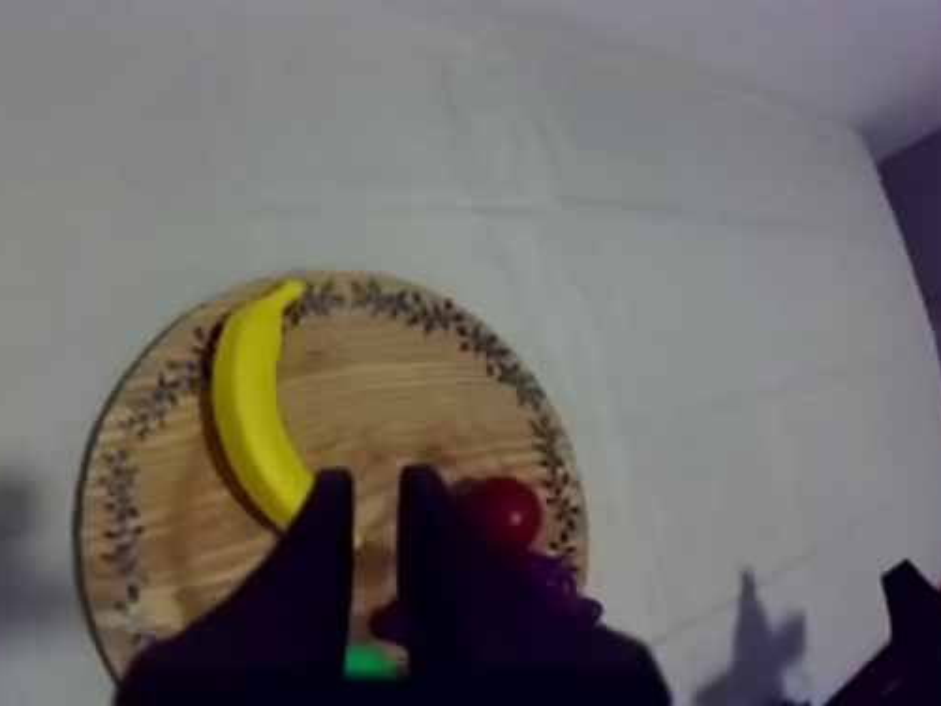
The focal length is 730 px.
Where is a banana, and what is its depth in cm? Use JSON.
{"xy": [277, 479], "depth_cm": 37.2}
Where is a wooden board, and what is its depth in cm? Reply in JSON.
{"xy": [408, 387], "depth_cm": 46.0}
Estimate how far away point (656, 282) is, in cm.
60.3
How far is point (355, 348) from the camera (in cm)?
44.8
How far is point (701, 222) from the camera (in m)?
0.662
